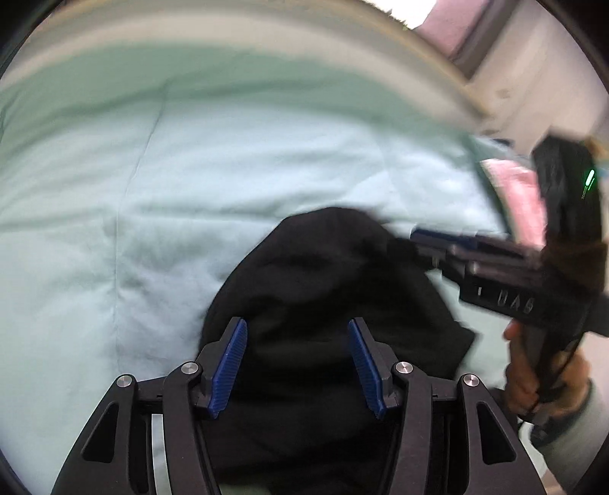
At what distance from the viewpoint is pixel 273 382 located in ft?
0.497

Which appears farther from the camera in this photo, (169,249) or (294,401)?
(169,249)

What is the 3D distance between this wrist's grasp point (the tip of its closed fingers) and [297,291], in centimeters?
4.1

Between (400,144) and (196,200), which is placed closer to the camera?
(196,200)

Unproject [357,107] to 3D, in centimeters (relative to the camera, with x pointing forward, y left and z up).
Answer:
(37.4, -10.6, 28.5)

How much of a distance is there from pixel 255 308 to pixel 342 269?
0.073 meters

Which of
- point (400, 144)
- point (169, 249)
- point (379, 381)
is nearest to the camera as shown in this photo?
point (379, 381)

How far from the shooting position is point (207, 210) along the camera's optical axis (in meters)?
0.204

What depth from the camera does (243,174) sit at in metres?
0.235

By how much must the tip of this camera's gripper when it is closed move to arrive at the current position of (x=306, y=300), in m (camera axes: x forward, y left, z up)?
(0.039, -0.004, 0.004)

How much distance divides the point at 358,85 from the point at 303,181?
302mm

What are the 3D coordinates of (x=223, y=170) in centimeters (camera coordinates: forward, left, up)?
(22.9, 8.2, 9.4)

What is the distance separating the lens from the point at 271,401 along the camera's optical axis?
150mm

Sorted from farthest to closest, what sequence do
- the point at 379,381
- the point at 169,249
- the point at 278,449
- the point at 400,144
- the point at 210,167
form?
1. the point at 400,144
2. the point at 210,167
3. the point at 169,249
4. the point at 278,449
5. the point at 379,381

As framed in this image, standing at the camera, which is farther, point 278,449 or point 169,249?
point 169,249

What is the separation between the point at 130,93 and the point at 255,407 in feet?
1.382

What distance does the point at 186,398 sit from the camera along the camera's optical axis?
2.23 inches

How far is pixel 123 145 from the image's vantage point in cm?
19.7

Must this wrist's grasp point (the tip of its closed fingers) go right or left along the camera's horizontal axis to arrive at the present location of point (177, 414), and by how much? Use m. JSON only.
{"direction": "left", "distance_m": 0.035}

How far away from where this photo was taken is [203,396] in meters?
0.063

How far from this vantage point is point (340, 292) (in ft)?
0.592

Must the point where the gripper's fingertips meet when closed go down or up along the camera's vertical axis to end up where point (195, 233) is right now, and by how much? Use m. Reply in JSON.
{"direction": "up", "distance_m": 0.056}

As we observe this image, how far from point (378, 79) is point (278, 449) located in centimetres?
63.4

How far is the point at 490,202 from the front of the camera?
1.661 feet

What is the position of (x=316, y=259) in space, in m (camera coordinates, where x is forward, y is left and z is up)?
(0.180, -0.011, -0.001)

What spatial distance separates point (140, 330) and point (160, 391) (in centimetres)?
10.9

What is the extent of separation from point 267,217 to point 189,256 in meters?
0.083
